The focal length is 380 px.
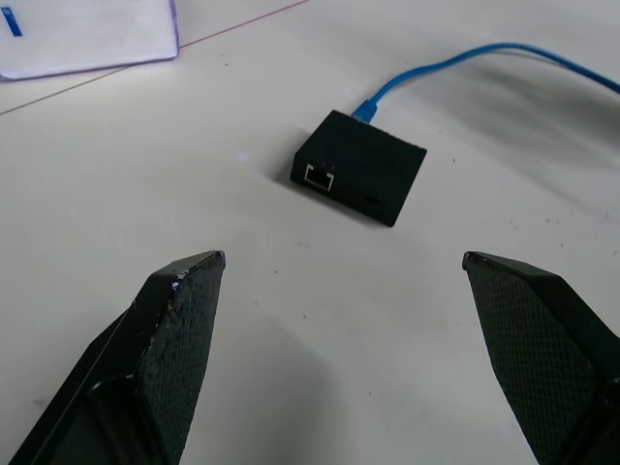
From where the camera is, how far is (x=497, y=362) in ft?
0.280

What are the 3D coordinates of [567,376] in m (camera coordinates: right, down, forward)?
(0.043, 0.024, 0.063)

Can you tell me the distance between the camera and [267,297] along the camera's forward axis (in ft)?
0.457

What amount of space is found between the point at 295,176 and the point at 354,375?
94 mm

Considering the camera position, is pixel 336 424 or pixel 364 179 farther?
pixel 364 179

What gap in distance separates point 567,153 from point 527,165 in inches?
1.43

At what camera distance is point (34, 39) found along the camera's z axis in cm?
19.1

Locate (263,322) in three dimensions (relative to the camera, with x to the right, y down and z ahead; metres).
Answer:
(-0.016, 0.030, 0.132)

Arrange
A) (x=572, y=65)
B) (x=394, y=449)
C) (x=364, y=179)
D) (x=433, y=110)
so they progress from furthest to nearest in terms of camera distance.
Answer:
(x=572, y=65)
(x=433, y=110)
(x=364, y=179)
(x=394, y=449)

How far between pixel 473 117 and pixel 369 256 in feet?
0.452

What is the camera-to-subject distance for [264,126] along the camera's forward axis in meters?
0.204

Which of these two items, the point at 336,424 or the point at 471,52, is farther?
the point at 471,52

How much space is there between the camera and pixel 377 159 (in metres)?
0.178

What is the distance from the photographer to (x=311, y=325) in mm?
136

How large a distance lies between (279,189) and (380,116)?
0.283 ft

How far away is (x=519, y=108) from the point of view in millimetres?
254

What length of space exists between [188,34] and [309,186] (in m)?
0.153

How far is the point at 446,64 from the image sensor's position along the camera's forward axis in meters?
0.276

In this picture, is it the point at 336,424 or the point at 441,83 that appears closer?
the point at 336,424

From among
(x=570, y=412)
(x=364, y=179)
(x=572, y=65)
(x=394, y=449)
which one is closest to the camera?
(x=570, y=412)

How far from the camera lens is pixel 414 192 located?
19.0cm

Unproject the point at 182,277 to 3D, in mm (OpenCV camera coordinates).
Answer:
(-25, 9, 75)

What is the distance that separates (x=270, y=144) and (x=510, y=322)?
14.6cm
